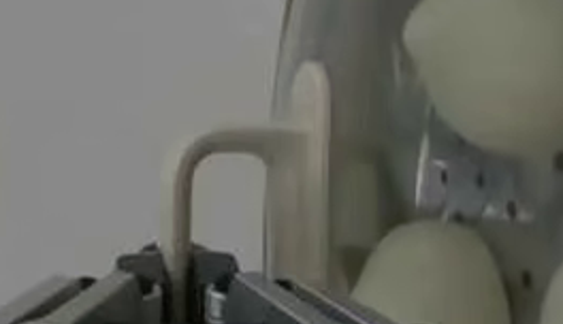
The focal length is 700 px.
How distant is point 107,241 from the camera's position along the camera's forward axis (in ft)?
1.635

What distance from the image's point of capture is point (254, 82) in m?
0.531

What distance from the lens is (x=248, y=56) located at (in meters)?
0.531

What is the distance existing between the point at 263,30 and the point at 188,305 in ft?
1.141

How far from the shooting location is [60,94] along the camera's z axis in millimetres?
492

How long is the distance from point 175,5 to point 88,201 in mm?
160

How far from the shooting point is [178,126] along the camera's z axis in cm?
51.4

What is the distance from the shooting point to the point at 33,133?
0.485 m

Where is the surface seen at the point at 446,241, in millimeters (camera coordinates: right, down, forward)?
(64, 31, 305)

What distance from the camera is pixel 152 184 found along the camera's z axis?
0.508 meters

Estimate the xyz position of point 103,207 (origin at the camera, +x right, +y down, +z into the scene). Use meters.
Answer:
(-0.128, 0.034, 0.497)

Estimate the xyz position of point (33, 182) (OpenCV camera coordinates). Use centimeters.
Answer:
(-17.7, 1.6, 48.5)

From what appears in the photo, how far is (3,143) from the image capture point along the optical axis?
0.479 m

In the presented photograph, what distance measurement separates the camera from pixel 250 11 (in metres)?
0.533
